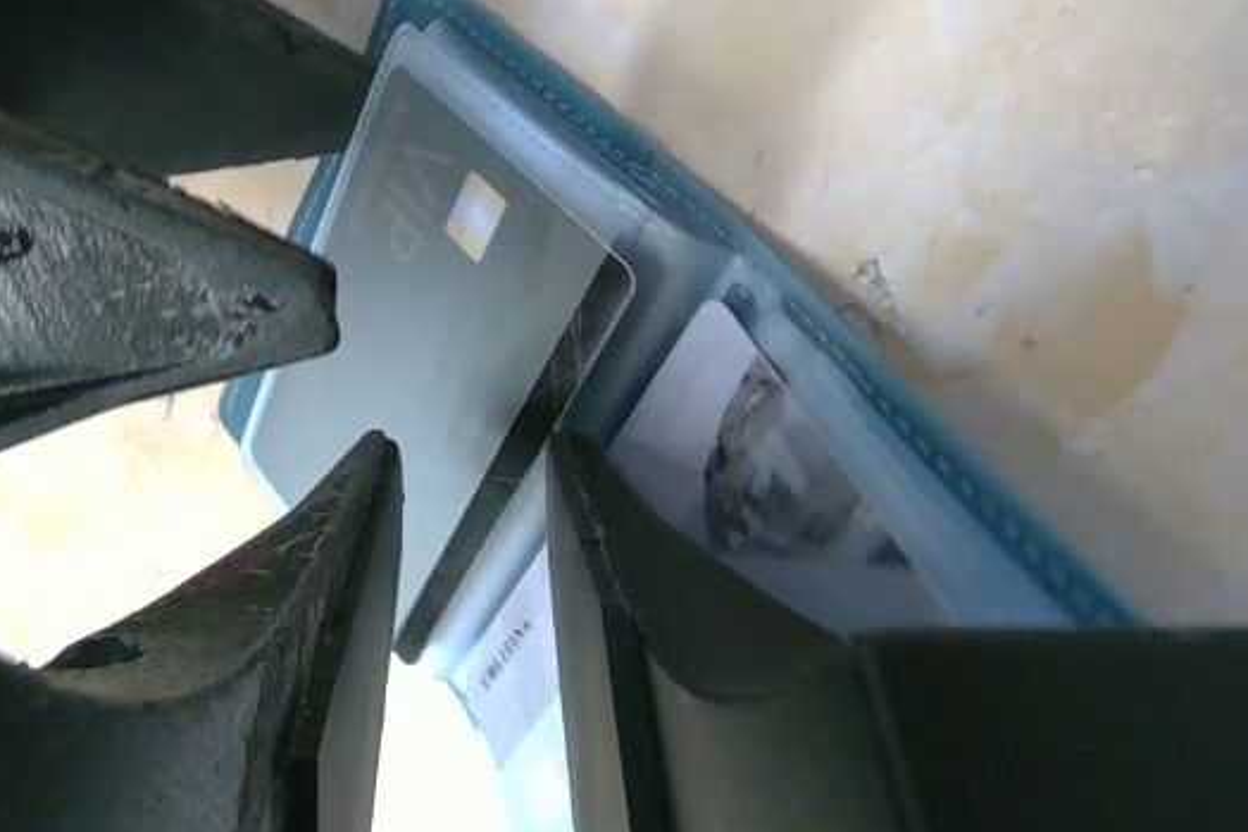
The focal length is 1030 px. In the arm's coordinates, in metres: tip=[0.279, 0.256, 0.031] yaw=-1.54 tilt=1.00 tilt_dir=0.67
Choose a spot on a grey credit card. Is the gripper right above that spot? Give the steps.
Grey credit card: pixel (479, 284)
Spot straight below the gripper: (493, 447)
Error right in the picture ~ -0.003 m
Error up in the picture ~ 0.024 m
Picture right, in the arm's axes = (cos(yaw), sin(yaw)) = (cos(-1.54), sin(-1.54)) = (0.031, -1.000)
Picture up, in the arm's axes = (-sin(yaw), cos(yaw)) = (1.000, 0.031)
Move = error right * picture right + error up * picture up = -0.003 * (0.031, -1.000) + 0.024 * (1.000, 0.031) = (0.024, 0.004) m
Target = tip + move = (0.279, 0.256) + (0.024, 0.004) = (0.303, 0.260) m
Length of the move = sqrt(0.024**2 + 0.004**2) = 0.024 m
Lined up (within 0.02 m)? 0.024 >= 0.02, so no
